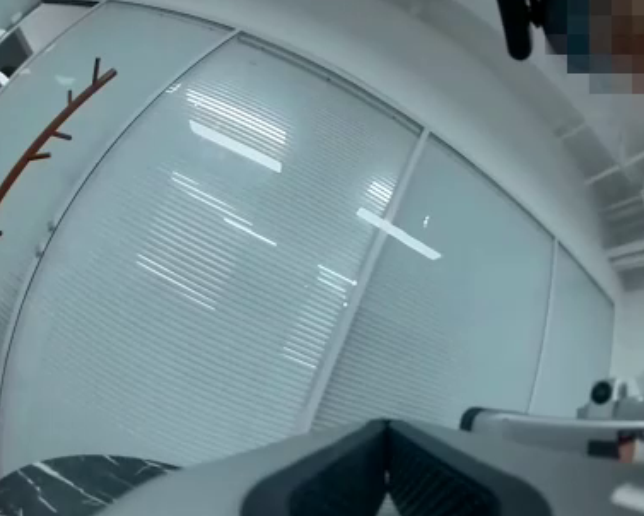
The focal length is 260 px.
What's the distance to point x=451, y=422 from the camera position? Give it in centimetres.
90.4 centimetres
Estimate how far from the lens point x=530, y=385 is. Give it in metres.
1.033 metres
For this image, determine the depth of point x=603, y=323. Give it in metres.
1.317 metres
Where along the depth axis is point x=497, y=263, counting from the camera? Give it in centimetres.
117.5 centimetres
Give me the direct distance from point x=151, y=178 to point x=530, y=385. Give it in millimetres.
2070 millimetres
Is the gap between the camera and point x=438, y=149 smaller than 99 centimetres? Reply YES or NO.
NO
